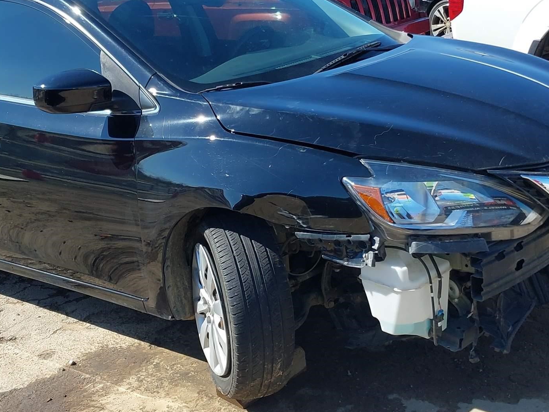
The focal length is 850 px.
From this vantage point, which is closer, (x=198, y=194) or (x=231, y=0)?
(x=198, y=194)

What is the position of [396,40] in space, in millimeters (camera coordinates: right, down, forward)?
(615, -835, 4260)

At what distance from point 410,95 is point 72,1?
1.61m

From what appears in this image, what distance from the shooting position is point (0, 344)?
427 centimetres

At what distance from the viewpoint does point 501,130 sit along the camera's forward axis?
3.07 metres

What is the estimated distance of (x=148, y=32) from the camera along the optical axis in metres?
3.69

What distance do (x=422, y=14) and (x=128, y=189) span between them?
22.2 feet

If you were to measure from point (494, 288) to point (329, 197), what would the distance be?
668 mm

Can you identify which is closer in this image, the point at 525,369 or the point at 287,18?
the point at 525,369

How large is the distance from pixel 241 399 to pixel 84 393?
2.60 ft

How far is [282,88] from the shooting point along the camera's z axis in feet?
11.0

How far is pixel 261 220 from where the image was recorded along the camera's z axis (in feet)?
10.4

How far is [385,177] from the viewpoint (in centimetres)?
291

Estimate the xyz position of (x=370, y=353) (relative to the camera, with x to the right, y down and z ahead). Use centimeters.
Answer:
(42, 64, 373)

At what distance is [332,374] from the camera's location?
360 cm

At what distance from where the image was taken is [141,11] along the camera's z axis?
3.81m

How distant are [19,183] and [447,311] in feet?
6.69

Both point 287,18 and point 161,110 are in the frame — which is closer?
point 161,110

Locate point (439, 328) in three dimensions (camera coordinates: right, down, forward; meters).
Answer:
(0.59, 0.43, 3.03)

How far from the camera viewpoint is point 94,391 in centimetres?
372

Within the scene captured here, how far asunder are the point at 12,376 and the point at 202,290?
1.17 metres
